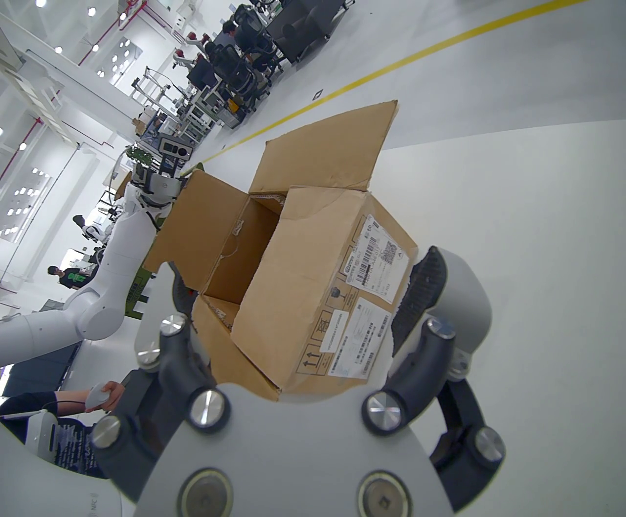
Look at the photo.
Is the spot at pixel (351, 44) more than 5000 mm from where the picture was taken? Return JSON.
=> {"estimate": false}
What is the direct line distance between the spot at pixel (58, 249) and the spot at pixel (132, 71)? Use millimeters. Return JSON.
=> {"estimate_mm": 4292}
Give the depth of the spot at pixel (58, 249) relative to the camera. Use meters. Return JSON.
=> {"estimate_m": 4.341}
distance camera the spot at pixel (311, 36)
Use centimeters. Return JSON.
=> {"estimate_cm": 298.2}
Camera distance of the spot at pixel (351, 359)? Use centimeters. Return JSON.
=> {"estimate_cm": 29.0}
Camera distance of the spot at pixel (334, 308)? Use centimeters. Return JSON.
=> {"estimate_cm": 25.5}
